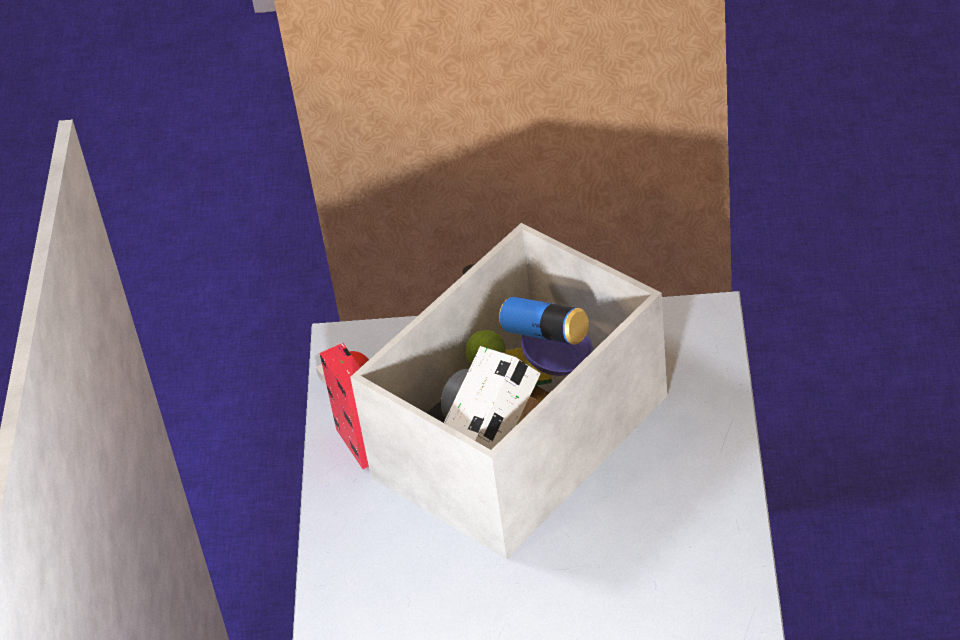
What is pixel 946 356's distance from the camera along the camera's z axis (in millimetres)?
4581

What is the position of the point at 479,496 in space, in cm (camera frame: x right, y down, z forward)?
(-0.1, 24.5, 306.6)

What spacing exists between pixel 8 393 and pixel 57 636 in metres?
0.34

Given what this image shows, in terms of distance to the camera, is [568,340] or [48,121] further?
[48,121]

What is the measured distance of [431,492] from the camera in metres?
3.16

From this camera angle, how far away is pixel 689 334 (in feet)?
11.16

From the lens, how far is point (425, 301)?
3.90 metres

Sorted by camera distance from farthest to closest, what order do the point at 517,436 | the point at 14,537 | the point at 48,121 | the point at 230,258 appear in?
1. the point at 48,121
2. the point at 230,258
3. the point at 517,436
4. the point at 14,537

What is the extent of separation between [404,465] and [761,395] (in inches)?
61.22

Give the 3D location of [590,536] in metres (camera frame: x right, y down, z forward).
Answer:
(0.157, 0.308, 3.144)

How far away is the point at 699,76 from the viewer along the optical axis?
3.54 metres

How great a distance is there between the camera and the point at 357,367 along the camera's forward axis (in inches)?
125.41

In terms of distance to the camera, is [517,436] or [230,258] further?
[230,258]

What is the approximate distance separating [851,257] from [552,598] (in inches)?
76.62

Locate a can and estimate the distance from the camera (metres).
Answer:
(544,320), 3.192 metres

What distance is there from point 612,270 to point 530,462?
326 mm

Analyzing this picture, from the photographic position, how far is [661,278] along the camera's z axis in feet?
12.68

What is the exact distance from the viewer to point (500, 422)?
10.025 feet
